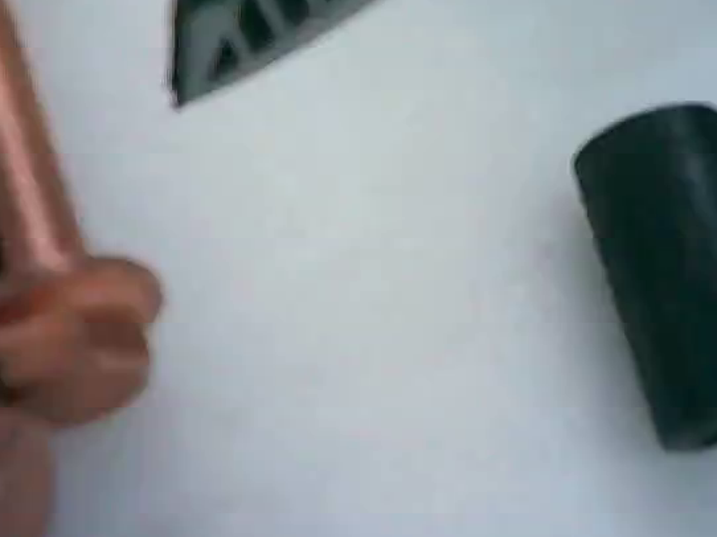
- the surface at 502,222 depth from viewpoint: 17.1 centimeters.
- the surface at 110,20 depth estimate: 14.9 centimeters.
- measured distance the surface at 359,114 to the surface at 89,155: 7.2 centimeters.
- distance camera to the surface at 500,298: 17.9 centimeters.
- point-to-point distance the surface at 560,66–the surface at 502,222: 4.4 centimeters.
